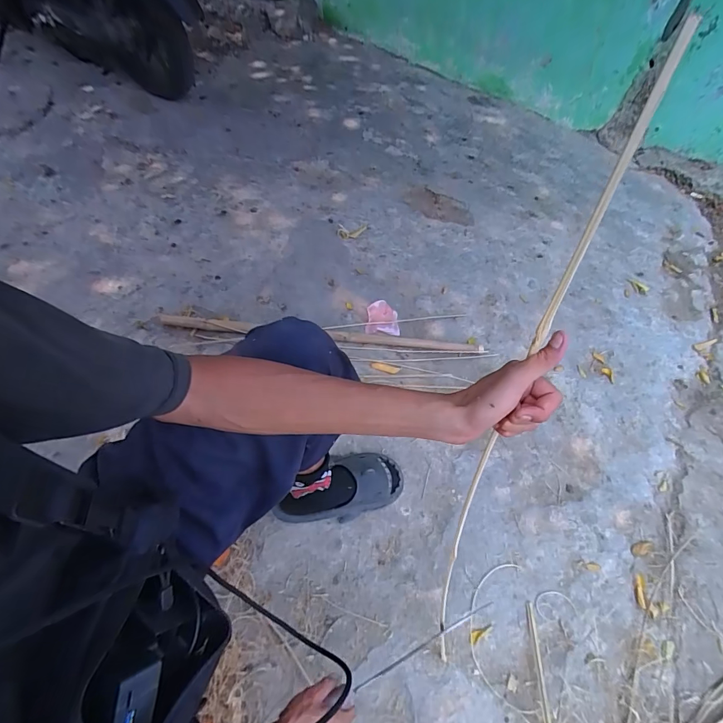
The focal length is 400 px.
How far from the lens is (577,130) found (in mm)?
2002

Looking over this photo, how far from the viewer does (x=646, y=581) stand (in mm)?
856

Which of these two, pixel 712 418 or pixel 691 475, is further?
pixel 712 418

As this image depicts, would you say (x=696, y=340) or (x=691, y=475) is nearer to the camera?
(x=691, y=475)

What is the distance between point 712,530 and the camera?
0.924 meters

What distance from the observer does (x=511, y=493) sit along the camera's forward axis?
3.105 feet

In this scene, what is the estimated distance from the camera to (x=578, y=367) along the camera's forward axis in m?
1.186

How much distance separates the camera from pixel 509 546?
88.1 cm

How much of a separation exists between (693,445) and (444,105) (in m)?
1.926

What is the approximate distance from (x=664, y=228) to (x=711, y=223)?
0.273m

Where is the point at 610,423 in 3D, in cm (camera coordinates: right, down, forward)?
(70.8, 17.3, 109.1)

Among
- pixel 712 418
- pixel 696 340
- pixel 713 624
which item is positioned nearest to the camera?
pixel 713 624

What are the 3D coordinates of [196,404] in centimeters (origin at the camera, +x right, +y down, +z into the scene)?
(-15.8, 4.1, 39.9)

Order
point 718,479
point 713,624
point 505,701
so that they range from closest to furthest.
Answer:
point 505,701, point 713,624, point 718,479

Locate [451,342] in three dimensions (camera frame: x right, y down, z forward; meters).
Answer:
(0.282, -0.061, 1.217)

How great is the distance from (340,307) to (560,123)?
68.97 inches

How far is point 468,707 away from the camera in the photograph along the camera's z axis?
72.3 centimetres

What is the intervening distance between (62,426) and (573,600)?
96.3 cm

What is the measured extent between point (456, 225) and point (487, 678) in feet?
4.449

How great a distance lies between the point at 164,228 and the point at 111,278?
0.884 feet

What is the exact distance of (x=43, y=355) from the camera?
1.001 ft

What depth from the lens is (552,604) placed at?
82.4 cm
